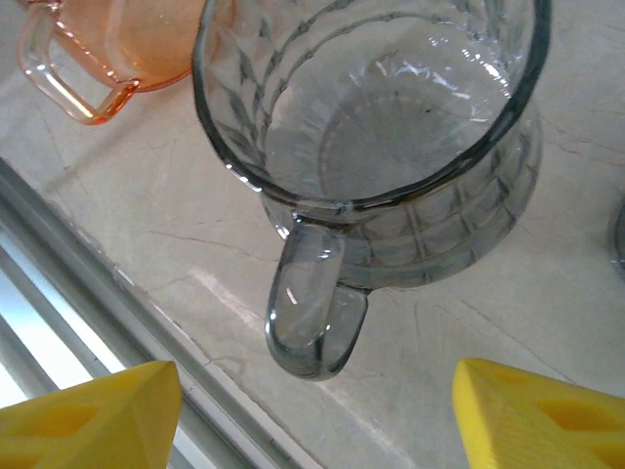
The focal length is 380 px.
pixel <489, 418> camera distance ... 0.076 m
pixel <365, 78>/pixel <609, 237> closer to camera ... Pixel <609, 237>
which farther pixel <284, 143> vs pixel <17, 211> ... Pixel <17, 211>
